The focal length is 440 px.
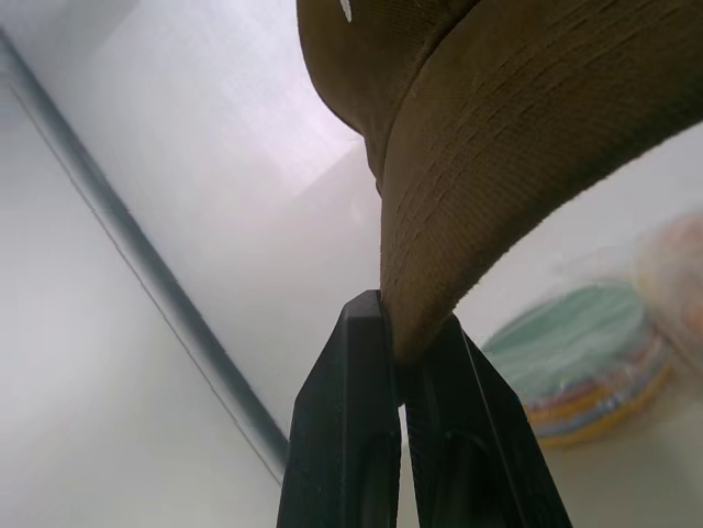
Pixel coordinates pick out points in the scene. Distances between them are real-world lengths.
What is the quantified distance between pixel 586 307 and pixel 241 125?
64.2cm

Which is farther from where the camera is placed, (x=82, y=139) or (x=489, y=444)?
(x=82, y=139)

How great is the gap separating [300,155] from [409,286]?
74.7 cm

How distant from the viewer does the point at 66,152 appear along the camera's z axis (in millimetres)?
877

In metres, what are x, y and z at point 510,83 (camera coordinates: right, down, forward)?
(0.021, -0.025, 0.059)

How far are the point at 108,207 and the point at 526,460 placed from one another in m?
1.001

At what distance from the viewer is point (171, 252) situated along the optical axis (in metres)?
0.906

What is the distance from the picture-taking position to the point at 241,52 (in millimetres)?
771

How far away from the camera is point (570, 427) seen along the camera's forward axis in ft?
1.374

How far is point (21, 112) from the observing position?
0.844 metres

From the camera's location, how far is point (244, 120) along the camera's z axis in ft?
2.619

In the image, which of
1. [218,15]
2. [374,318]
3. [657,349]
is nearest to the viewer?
[374,318]

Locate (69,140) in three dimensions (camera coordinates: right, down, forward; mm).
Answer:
(-585, -261, 889)

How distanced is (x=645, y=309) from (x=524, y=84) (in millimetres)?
460

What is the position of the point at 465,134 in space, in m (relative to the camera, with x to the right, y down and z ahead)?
(0.016, -0.019, 0.062)

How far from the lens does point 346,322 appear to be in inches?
2.97

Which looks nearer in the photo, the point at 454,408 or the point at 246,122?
the point at 454,408

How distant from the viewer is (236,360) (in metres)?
0.929

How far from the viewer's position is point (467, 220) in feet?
0.198

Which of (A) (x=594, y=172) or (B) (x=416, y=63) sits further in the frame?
(B) (x=416, y=63)

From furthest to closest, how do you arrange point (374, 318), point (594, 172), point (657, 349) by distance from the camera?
1. point (657, 349)
2. point (374, 318)
3. point (594, 172)
